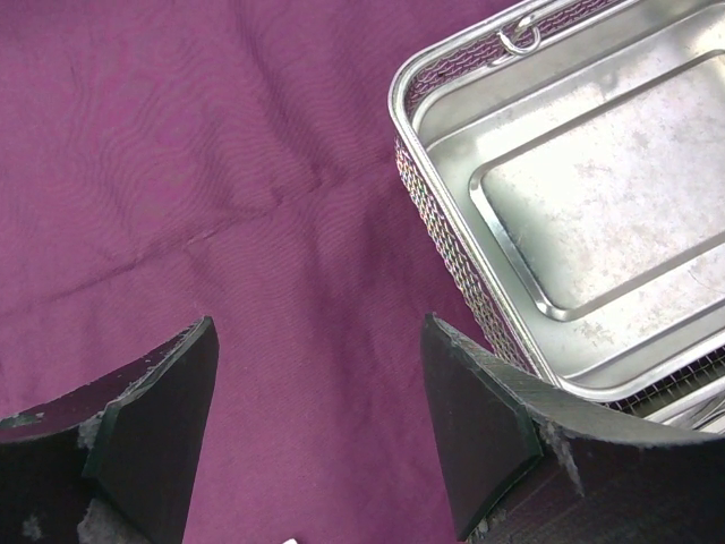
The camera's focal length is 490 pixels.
Find which of the point at (582, 357) and the point at (143, 365) lies farther from the camera.
[A] the point at (143, 365)
[B] the point at (582, 357)
=> [B]
Find which of the point at (454, 358) and the point at (296, 416) lies farther from the camera.
[A] the point at (454, 358)
[B] the point at (296, 416)
=> [B]
Depth estimate for the point at (27, 336), please.
[A] 147 mm
[B] 254 mm
[C] 439 mm
=> [B]
So how far away from us is the point at (651, 205) in this picture?
[A] 271 mm
[B] 192 mm
=> [A]
What depth would a depth sensor at the camera report for the point at (147, 339)?
[A] 447 mm
[B] 256 mm
=> [B]
what's the real distance the point at (296, 416) to the point at (143, 365)
[A] 239 mm
[B] 156 mm
=> [B]
